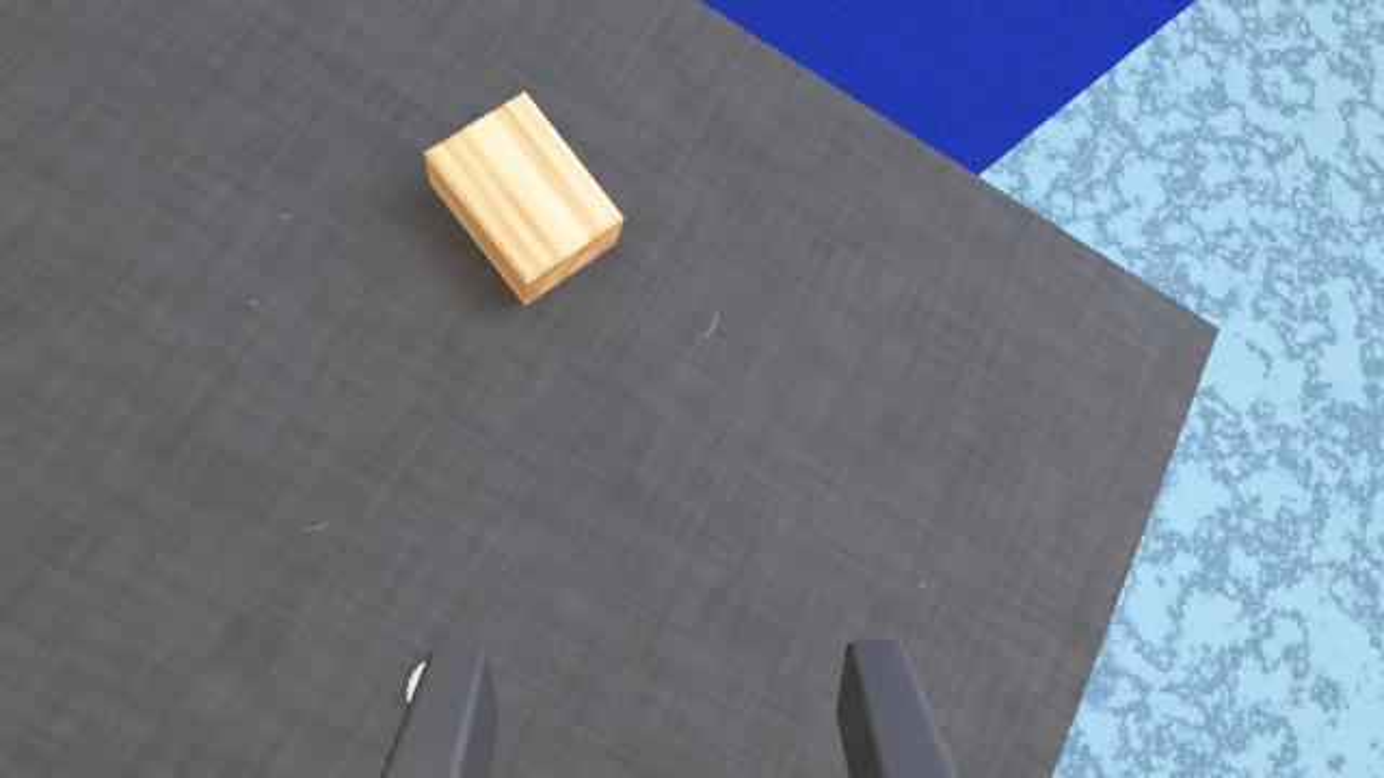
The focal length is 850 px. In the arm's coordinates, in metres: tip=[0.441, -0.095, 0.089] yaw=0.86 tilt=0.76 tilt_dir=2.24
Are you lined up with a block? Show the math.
Block: at (524, 197)
Spot straight below the gripper: (596, 623)
Error right in the picture ≈ -0.023 m
Error up in the picture ≈ 0.115 m
Picture right, in the arm's axes = (cos(yaw), sin(yaw)) = (cos(0.86), sin(0.86)) = (0.652, 0.758)
Picture up, in the arm's axes = (-sin(yaw), cos(yaw)) = (-0.758, 0.652)
Move = error right × picture right + error up × picture up = -0.023 × (0.652, 0.758) + 0.115 × (-0.758, 0.652) = (-0.102, 0.058) m
New position = tip + move = (0.441, -0.095) + (-0.102, 0.058) = (0.339, -0.037) m
Distance to move = √((-0.102)² + 0.058²) = 0.117 m
Lined up (within 0.02 m)? 0.117 ≥ 0.02, so no
